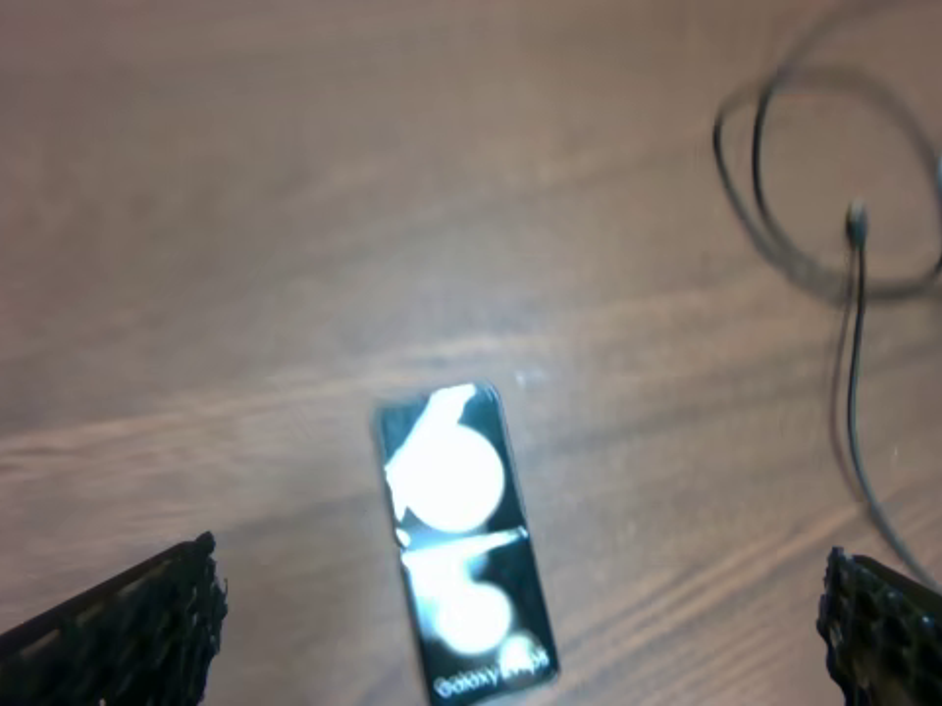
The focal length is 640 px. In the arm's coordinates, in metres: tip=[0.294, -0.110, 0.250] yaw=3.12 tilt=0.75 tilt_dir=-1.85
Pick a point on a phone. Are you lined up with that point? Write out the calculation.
Phone: at (462, 532)
Spot straight below the gripper: (409, 539)
Gap right in the image ≈ 0.029 m
Gap up in the image ≈ 0.005 m
Image right, in the arm's axes = (cos(yaw), sin(yaw)) = (cos(3.12), sin(3.12)) = (-1.000, 0.022)
Image up, in the arm's axes = (-sin(yaw), cos(yaw)) = (-0.022, -1.000)
Move = gap right × image right + gap up × image up = 0.029 × (-1.000, 0.022) + 0.005 × (-0.022, -1.000) = (-0.029, -0.004) m
New position = tip + move = (0.294, -0.110) + (-0.029, -0.004) = (0.265, -0.114) m
Distance to move = √((-0.029)² + (-0.004)²) = 0.029 m
Lined up (within 0.02 m)? 0.029 ≥ 0.02, so no
